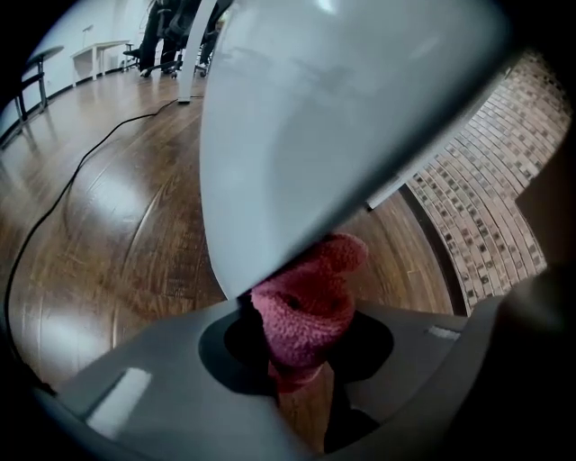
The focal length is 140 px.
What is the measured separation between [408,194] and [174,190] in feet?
4.53

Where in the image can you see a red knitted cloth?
(306, 302)

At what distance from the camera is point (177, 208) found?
7.13 inches

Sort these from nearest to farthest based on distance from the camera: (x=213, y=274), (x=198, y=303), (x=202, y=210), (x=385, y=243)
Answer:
(x=198, y=303) → (x=213, y=274) → (x=202, y=210) → (x=385, y=243)

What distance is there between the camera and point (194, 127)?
1.009 ft

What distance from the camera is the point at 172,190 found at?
19.0 cm

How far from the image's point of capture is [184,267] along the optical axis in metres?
0.15

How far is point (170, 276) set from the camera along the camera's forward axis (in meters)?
0.13

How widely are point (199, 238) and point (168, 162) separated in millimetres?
198

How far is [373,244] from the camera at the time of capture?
34.9 cm

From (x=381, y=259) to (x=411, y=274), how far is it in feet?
0.67

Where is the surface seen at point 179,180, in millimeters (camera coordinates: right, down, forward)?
(-205, -86, 206)

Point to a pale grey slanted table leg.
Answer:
(315, 118)

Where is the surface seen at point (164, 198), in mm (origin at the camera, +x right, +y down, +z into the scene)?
(-209, -47, 177)

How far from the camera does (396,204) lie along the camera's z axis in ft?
2.26

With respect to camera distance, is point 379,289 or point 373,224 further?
point 373,224

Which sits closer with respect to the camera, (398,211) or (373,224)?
(373,224)

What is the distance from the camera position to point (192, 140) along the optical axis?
274 mm

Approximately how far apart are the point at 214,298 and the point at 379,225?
1.662 feet
